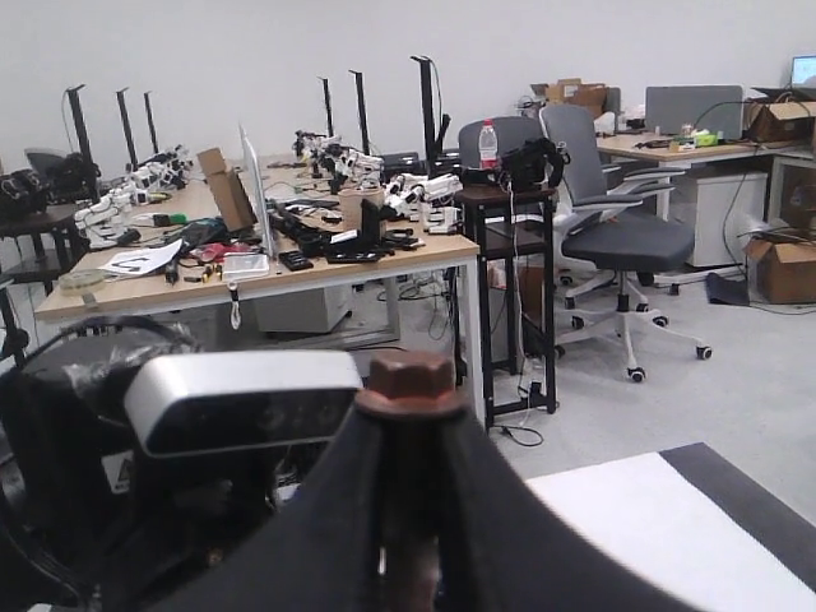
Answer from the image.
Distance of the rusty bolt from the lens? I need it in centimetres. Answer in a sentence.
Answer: It's about 10.9 cm away.
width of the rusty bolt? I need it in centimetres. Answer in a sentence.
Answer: I'd estimate 1.5 cm.
